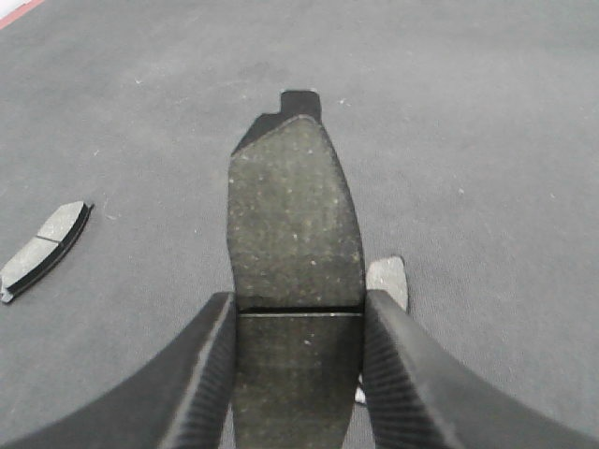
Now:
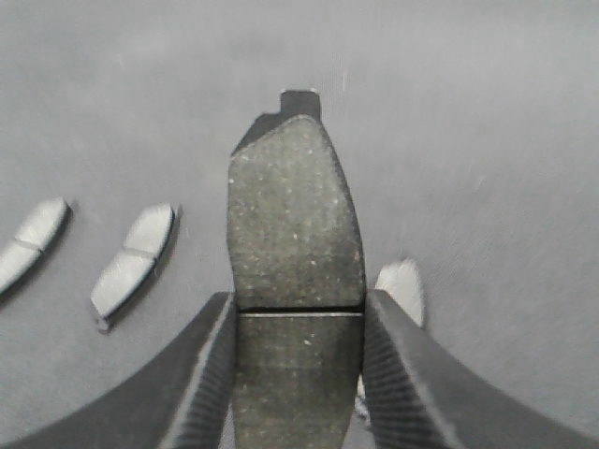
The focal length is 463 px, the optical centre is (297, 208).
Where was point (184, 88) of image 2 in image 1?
[195, 104]
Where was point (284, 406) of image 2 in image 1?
moved
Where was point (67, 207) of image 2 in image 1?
[86, 206]
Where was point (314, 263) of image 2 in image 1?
moved
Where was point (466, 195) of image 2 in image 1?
[450, 201]
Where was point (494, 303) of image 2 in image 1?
[473, 294]
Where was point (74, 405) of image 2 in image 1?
[86, 381]
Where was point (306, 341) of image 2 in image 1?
moved
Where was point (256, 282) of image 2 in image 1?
moved
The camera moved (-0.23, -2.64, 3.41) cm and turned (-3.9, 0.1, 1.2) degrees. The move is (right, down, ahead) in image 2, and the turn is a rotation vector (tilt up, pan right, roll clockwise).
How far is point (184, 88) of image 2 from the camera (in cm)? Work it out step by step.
In image 1: (195, 104)
Lens distortion: small
Corrected for the turn = (195, 104) rotated by (3.9, -0.1, -1.2) degrees = (190, 73)
Parallax in y = 73 - 88 = -15 px
Pixels from centre = 73 - 208 = -135 px
Depth = (focal length * move down - pixels from centre * move ahead) / parallax = (463 * (-2.64) - (-135) * 3.41) / (-15) = (-1222.32 - (-460.35)) / (-15) = -761.97 / (-15) = 50.8 cm
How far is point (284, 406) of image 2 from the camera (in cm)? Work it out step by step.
In image 1: it moved, so can't triangulate
Depth: about 12.2 cm
